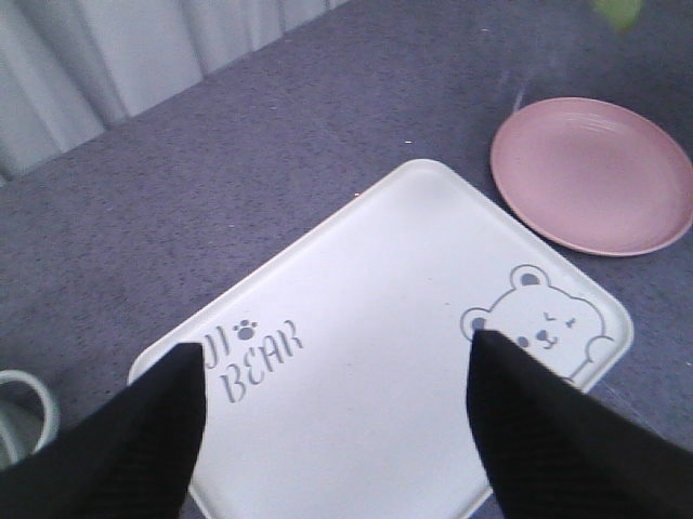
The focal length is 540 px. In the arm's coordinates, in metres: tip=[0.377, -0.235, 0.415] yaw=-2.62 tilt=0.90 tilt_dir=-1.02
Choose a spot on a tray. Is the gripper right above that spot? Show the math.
Tray: at (368, 324)
Spot straight below the gripper: (335, 498)
Offset right in the picture ≈ 0.029 m
Offset up in the picture ≈ 0.135 m
Picture right, in the arm's axes = (cos(yaw), sin(yaw)) = (cos(-2.62), sin(-2.62)) = (-0.867, -0.498)
Picture up, in the arm's axes = (-sin(yaw), cos(yaw)) = (0.498, -0.867)
Move = offset right · picture right + offset up · picture up = 0.029 · (-0.867, -0.498) + 0.135 · (0.498, -0.867) = (0.042, -0.131) m
Goal = tip + move = (0.377, -0.235) + (0.042, -0.131) = (0.419, -0.366) m
Length of the move = √(0.042² + (-0.131)²) = 0.138 m
Lined up (within 0.02 m)? 0.138 ≥ 0.02, so no
